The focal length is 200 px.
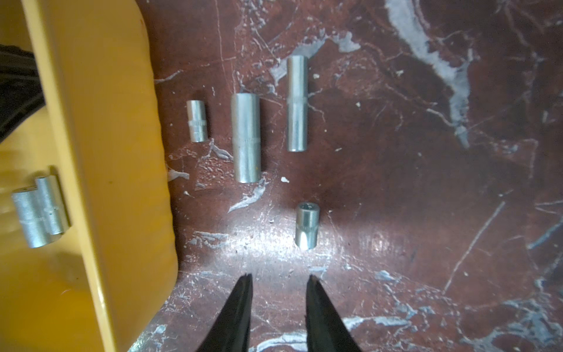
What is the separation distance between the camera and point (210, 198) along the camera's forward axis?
0.475 ft

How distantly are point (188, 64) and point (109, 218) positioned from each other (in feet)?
0.313

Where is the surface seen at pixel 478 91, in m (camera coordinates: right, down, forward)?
(0.102, -0.038, 0.100)

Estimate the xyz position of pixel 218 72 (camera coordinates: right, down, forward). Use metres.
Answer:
(-0.037, -0.060, 0.125)

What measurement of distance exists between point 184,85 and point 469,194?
0.598ft

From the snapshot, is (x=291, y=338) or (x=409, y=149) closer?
(x=409, y=149)

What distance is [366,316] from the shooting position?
0.137 meters

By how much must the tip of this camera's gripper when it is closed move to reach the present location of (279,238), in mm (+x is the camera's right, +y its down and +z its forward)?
(1, -8, 44)

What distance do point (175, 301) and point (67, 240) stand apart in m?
0.114

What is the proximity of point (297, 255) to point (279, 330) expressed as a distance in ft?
0.213

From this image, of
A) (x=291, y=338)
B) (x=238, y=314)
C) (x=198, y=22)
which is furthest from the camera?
(x=291, y=338)

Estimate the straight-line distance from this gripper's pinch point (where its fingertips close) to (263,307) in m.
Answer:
0.077

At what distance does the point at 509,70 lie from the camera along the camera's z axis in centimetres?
9.5

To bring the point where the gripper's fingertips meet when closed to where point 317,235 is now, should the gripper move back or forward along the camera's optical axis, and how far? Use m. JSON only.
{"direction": "forward", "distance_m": 0.038}

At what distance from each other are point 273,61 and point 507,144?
13.1 cm

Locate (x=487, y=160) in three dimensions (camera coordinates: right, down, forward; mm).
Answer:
(112, -6, 104)

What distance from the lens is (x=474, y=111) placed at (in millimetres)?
102

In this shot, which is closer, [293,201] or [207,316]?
[293,201]

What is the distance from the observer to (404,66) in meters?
0.104

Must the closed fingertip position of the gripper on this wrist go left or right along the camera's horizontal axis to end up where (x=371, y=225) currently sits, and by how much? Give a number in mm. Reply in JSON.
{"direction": "right", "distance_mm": 59}

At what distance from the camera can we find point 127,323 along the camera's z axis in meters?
0.104

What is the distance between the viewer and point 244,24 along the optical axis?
0.117m

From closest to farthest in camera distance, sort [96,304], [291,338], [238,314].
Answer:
[238,314], [96,304], [291,338]

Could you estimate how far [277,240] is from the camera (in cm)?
14.0

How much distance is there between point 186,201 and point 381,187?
0.136 meters

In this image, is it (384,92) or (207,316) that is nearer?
(384,92)

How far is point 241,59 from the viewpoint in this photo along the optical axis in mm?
121
